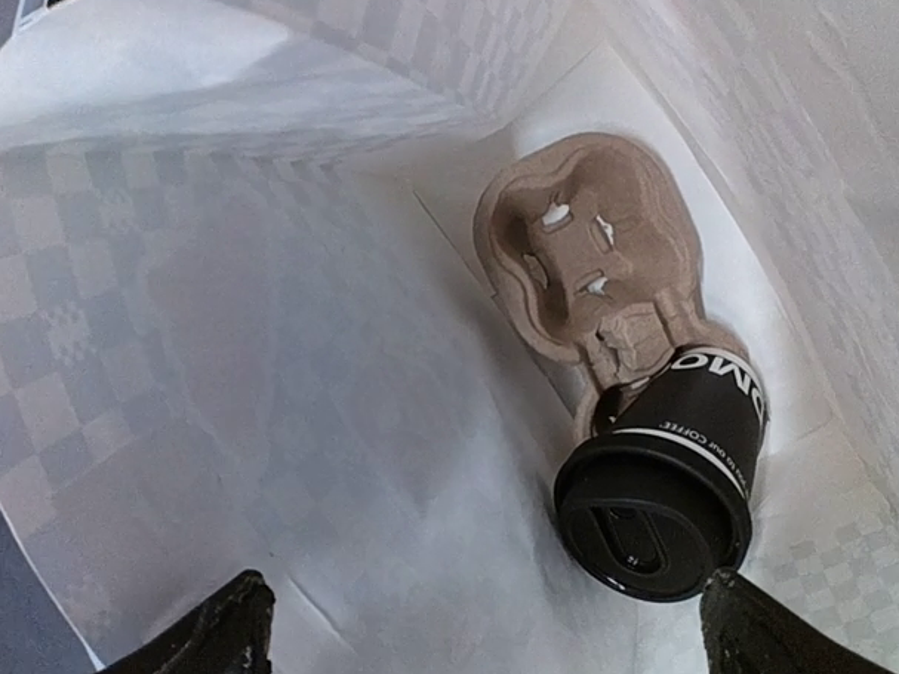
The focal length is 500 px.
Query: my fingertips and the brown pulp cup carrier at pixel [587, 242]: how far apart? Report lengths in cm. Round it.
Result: 21cm.
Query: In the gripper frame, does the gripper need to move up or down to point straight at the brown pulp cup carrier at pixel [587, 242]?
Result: Up.
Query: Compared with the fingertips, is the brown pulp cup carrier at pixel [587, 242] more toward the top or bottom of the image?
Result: Top.
